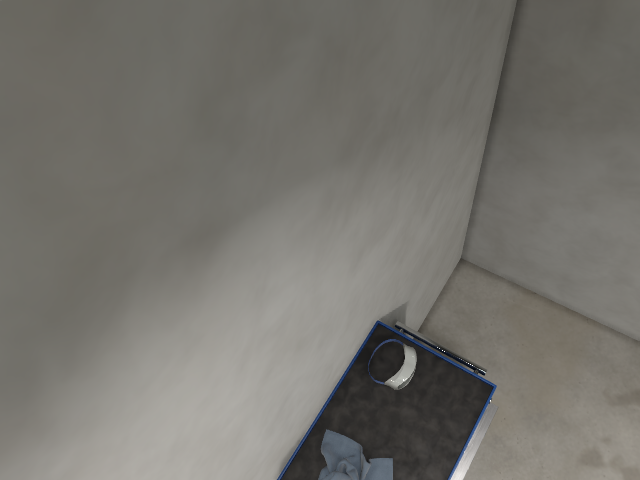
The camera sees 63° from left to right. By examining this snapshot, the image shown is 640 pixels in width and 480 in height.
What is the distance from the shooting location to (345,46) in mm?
864

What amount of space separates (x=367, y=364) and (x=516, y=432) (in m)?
1.18

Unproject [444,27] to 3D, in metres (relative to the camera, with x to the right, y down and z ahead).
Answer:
(0.288, -0.491, 1.215)

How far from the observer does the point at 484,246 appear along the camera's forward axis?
2.85m

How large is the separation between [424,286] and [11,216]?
2.15m

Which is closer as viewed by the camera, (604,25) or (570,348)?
(604,25)

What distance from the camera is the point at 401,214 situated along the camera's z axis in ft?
5.22

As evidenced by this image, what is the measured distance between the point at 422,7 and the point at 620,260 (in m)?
1.77

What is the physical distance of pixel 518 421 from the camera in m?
2.59

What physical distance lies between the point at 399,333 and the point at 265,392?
0.76 meters

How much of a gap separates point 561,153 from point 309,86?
1547 millimetres

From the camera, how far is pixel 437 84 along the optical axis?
135.0 centimetres

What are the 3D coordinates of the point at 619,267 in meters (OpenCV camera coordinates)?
(1.344, 0.123, 2.360)

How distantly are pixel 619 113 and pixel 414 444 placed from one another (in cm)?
129.0

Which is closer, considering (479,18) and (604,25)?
(479,18)

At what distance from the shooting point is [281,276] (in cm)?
104.3

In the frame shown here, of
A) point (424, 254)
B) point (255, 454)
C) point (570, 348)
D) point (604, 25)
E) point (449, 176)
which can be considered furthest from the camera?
point (570, 348)

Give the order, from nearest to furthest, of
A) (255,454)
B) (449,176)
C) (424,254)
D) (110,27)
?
1. (110,27)
2. (255,454)
3. (449,176)
4. (424,254)

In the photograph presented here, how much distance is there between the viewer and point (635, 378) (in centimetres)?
262.5

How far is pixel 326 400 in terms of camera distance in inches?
70.94

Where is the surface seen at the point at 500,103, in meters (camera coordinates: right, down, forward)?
(0.692, -0.523, 2.017)

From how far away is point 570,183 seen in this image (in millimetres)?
2133

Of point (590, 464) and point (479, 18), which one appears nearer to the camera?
point (479, 18)
